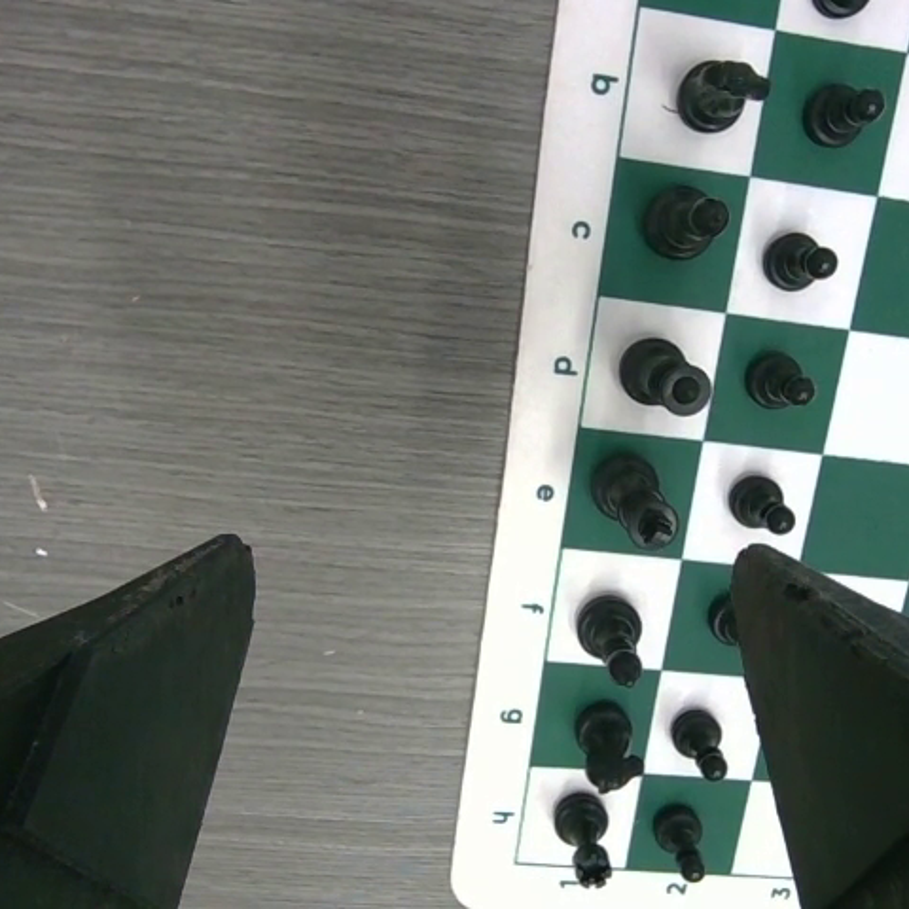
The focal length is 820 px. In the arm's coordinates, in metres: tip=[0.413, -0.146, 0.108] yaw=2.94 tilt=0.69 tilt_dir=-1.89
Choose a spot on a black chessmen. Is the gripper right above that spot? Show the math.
Black chessmen: at (724, 84)
Spot straight below the gripper: (466, 464)
Gap right in the picture ≈ 0.060 m
Gap up in the picture ≈ 0.096 m
Picture right, in the arm's axes = (cos(yaw), sin(yaw)) = (cos(2.94), sin(2.94)) = (-0.980, 0.200)
Picture up, in the arm's axes = (-sin(yaw), cos(yaw)) = (-0.200, -0.980)
Move = gap right × picture right + gap up × picture up = 0.060 × (-0.980, 0.200) + 0.096 × (-0.200, -0.980) = (-0.078, -0.082) m
Goal = tip + move = (0.413, -0.146) + (-0.078, -0.082) = (0.335, -0.228) m
Length of the move = √((-0.078)² + (-0.082)²) = 0.113 m
Lined up (within 0.02 m)? 0.113 ≥ 0.02, so no
